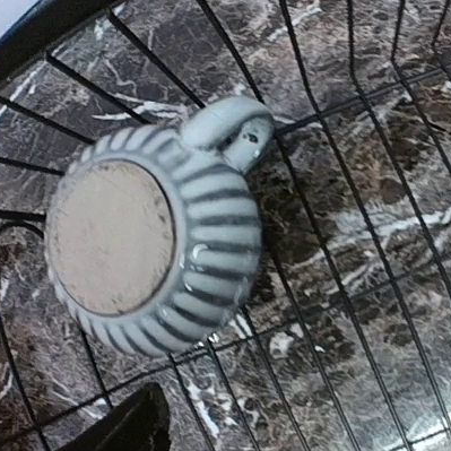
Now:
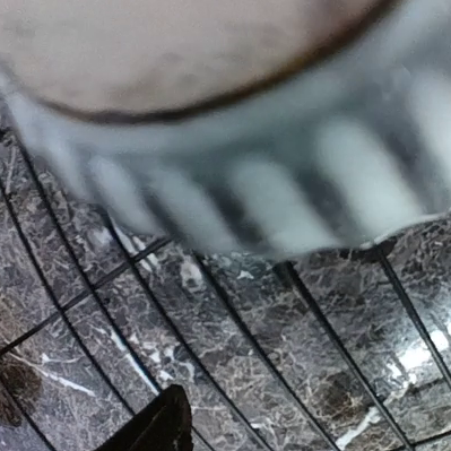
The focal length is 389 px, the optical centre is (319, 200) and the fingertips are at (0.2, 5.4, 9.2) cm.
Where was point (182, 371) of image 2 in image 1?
[247, 418]
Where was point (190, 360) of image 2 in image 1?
[257, 409]
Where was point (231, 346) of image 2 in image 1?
[294, 399]
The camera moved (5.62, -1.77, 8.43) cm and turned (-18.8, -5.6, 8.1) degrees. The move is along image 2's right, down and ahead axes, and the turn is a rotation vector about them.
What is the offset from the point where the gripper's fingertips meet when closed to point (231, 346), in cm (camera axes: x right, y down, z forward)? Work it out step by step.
Match in image 1: (294, 399)
Lens distortion: large, but it mostly cancels out here
Corrected for the turn = (294, 399) rotated by (18.8, 5.6, -8.1) degrees = (350, 256)
Parallax in x = 350 - 231 = 119 px
Pixels from centre = 350 - 319 = 31 px
Depth = (focal length * move right - pixels from centre * move ahead) / parallax = (389 * 5.62 - 31 * 8.43) / 119 = (2186.18 - 261.33) / 119 = 1924.85 / 119 = 16.2 cm
Right of the camera ~ -3.9 cm
Down from the camera ~ 6.5 cm
From the fingertips = (right, down, depth) - fingertips = (-3.9, 6.5, 16.2) - (0.2, 5.4, 9.2) = (-4.1, 1.1, 7.0) cm
Between the fingers? no
